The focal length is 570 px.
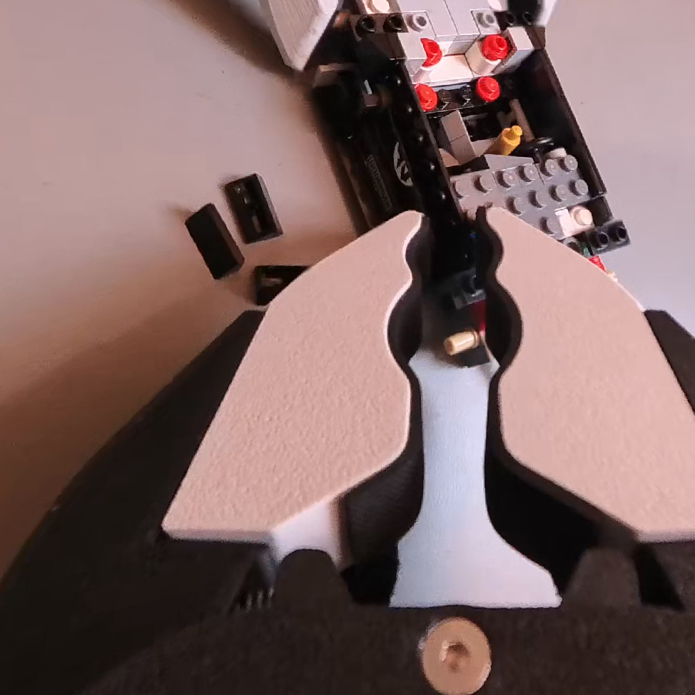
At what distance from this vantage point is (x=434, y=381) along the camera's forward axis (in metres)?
0.158

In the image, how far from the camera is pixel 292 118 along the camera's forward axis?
0.155 metres

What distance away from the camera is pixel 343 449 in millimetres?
77

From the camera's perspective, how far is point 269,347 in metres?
0.093

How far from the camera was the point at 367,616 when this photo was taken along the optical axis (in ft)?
0.190

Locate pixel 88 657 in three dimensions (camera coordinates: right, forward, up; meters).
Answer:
(-0.022, 0.064, -0.027)

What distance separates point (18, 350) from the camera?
0.428 ft

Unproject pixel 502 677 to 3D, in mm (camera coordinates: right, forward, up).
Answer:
(14, 52, -27)

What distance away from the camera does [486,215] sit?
0.116m

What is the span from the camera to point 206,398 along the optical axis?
87mm

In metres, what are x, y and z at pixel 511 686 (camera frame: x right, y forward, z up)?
(0.014, 0.051, -0.028)

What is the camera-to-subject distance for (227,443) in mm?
80
